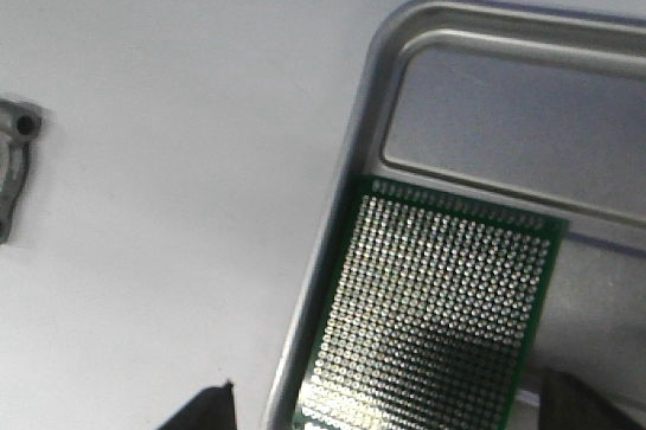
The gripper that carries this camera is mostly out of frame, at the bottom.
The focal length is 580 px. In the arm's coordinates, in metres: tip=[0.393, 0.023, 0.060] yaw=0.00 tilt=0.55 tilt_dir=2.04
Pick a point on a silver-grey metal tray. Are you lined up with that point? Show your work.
Silver-grey metal tray: pixel (612, 126)
Going straight down, the gripper lands at: (436, 397)
Error right in the picture ≈ 0.050 m
Error up in the picture ≈ 0.071 m
Picture right, in the arm's axes = (cos(yaw), sin(yaw)) = (cos(0.00), sin(0.00)) = (1.000, 0.000)
Picture up, in the arm's axes = (-sin(yaw), cos(yaw)) = (0.000, 1.000)
Move = error right · picture right + error up · picture up = 0.050 · (1.000, 0.000) + 0.071 · (0.000, 1.000) = (0.050, 0.071) m
Target = tip + move = (0.393, 0.023) + (0.050, 0.071) = (0.443, 0.094) m
Distance to move = √(0.050² + 0.071²) = 0.087 m
Lined up (within 0.02 m)? 0.087 ≥ 0.02, so no
